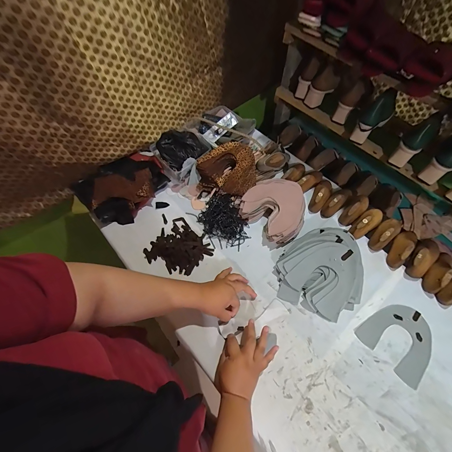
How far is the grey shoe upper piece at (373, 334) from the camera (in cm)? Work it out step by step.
Edges: (355, 328), (417, 387)
True span: about 20.6 cm
Span in the image = sqrt((417 - 355)^2 + (387 - 328)^2) = 86 px
Focal length: about 230 px
Distance from the camera = focal length * true span / span in the image = 230 * 20.6 / 86 = 55.1 cm
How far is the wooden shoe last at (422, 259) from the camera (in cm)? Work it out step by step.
Edges: (433, 240), (411, 278)
True span: about 11.9 cm
Span in the image = sqrt((433 - 411)^2 + (278 - 240)^2) = 44 px
Distance from the camera = focal length * true span / span in the image = 230 * 11.9 / 44 = 62.2 cm
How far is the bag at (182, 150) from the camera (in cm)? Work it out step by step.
Edges: (167, 165), (204, 140)
True span: about 14.8 cm
Span in the image = sqrt((204 - 167)^2 + (165 - 140)^2) = 45 px
Distance from the camera = focal length * true span / span in the image = 230 * 14.8 / 45 = 75.6 cm
